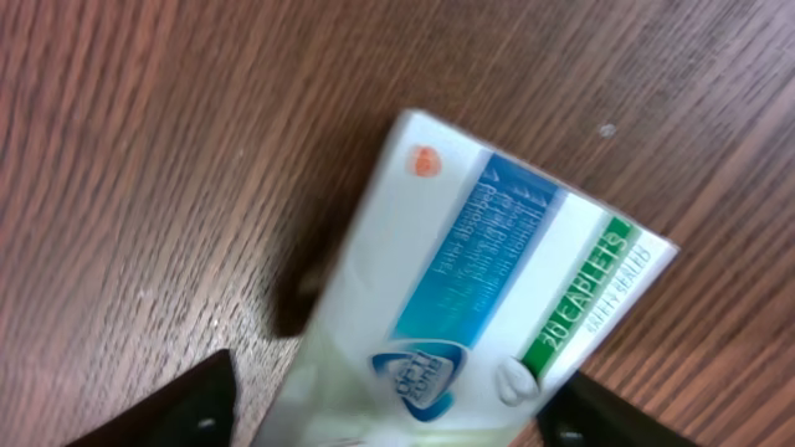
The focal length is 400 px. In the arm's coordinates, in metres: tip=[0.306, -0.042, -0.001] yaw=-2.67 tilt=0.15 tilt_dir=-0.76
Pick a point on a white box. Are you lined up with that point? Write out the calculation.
White box: pixel (472, 298)
Going straight down, the gripper lands at: (393, 369)
Offset right in the image ≈ 0.015 m
Offset up in the image ≈ 0.026 m
Image right, in the arm's axes = (cos(yaw), sin(yaw)) = (cos(-2.67), sin(-2.67)) = (-0.891, -0.454)
Image up, in the arm's axes = (-sin(yaw), cos(yaw)) = (0.454, -0.891)
Move = offset right · image right + offset up · image up = 0.015 · (-0.891, -0.454) + 0.026 · (0.454, -0.891) = (-0.002, -0.030) m
Goal = tip + move = (0.306, -0.042) + (-0.002, -0.030) = (0.304, -0.072) m
Length of the move = √((-0.002)² + (-0.030)²) = 0.030 m
Lined up (within 0.02 m)? 0.030 ≥ 0.02, so no
